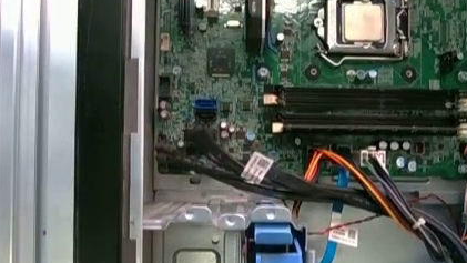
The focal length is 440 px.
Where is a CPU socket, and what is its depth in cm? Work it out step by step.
Position in the image: (364, 26)
Endpoints: (316, 28), (408, 27)
Apparent size = sqrt((408 - 316)**2 + (28 - 27)**2) = 92 px
Real size ~ 7.2 cm
Depth = focal length * real size / apparent size = 440 * 7.2 / 92 = 34.4 cm
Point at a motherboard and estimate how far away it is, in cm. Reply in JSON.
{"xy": [315, 4], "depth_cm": 33.9}
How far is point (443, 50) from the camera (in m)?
0.341
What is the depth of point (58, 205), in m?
0.352
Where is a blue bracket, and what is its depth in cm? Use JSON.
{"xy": [277, 251], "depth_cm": 20.1}
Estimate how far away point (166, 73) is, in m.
0.335
